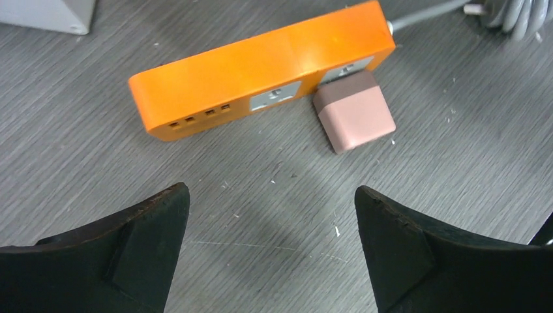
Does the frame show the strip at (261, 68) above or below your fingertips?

Above.

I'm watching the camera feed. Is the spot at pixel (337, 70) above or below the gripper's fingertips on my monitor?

Above.

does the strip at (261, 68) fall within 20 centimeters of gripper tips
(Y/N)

Y.

